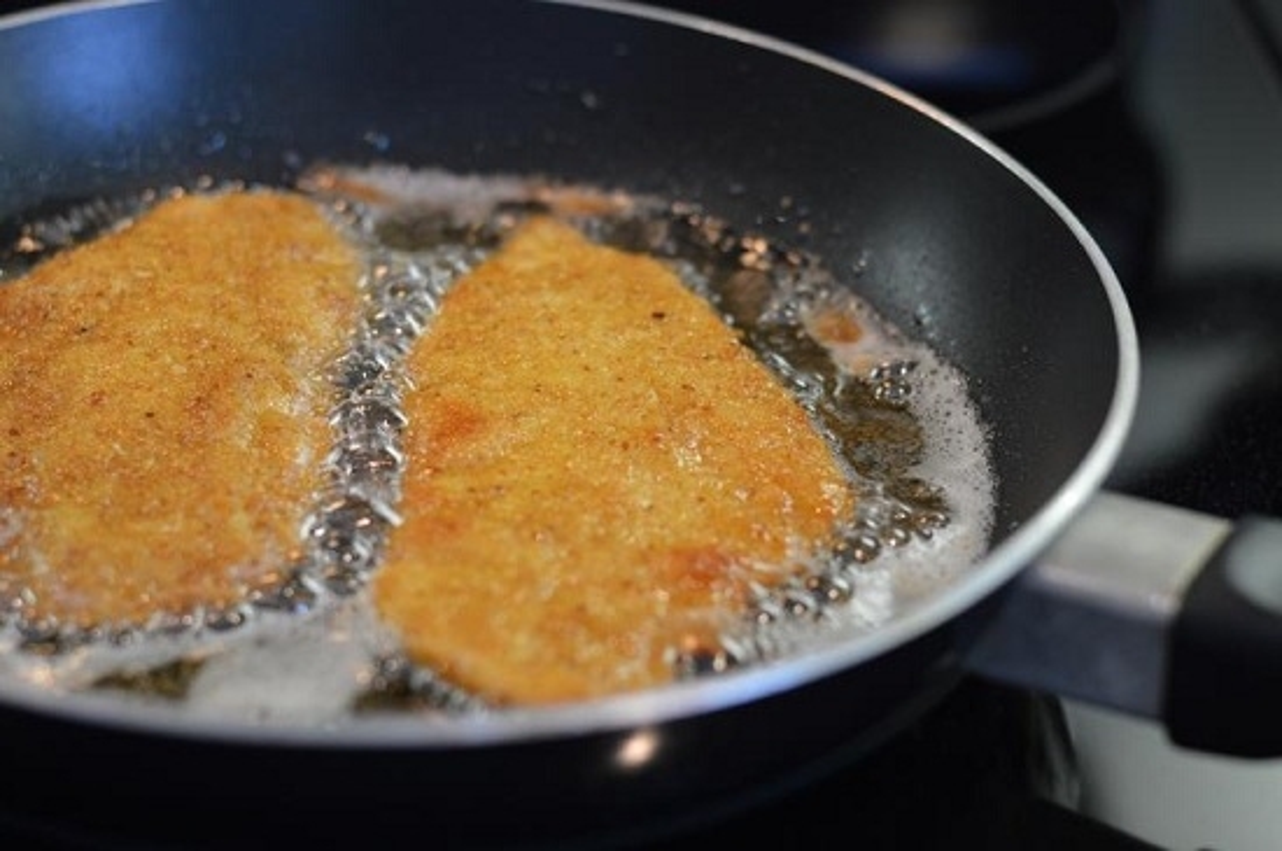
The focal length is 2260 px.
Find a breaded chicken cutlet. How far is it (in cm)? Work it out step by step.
Position in the image: (593, 476)
Endpoints: (499, 700), (667, 271)
Apparent span = √((667 - 499)² + (700 - 271)²) = 461 px
True span ≈ 9.0 cm
Depth = focal length × true span / apparent span = 2260 × 9.0 / 461 = 44.1 cm
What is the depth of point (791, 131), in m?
0.52
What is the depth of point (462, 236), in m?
0.53
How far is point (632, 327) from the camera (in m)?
0.49
